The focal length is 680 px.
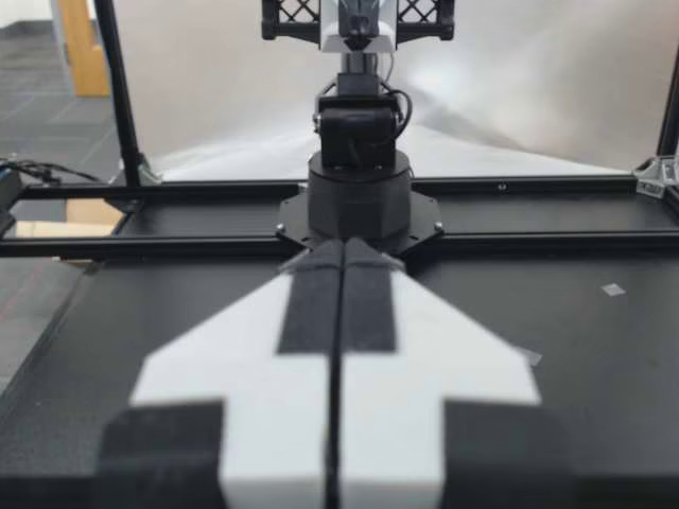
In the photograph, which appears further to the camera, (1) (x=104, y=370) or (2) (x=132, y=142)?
(2) (x=132, y=142)

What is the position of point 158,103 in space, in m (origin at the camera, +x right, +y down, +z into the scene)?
(-0.279, -0.253, 1.060)

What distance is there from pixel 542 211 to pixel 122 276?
0.55 meters

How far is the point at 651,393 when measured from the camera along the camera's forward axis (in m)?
0.58

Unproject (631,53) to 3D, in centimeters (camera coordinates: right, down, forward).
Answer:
(44.9, -32.1, 102.4)

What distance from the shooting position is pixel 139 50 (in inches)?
40.05

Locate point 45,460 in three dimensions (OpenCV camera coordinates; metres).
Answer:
(-0.229, 0.155, 0.531)

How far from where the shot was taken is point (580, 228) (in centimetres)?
87.0

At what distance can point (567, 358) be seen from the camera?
0.63 m

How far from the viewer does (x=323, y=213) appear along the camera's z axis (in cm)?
71.6

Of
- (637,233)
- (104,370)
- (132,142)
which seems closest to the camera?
(104,370)

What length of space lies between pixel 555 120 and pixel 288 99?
0.43 metres

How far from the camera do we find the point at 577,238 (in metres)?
0.81

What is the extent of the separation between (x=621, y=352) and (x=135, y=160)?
28.22 inches

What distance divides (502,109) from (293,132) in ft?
1.12

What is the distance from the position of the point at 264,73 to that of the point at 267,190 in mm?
198

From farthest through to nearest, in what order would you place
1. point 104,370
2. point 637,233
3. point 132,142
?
point 132,142 > point 637,233 > point 104,370

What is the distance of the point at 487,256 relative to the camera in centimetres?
81.0

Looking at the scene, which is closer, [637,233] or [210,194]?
[637,233]

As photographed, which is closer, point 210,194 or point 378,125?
point 378,125

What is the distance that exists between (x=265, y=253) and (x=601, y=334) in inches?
15.38

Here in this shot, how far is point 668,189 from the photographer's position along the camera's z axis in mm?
941

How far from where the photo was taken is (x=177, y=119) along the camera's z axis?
3.532 feet
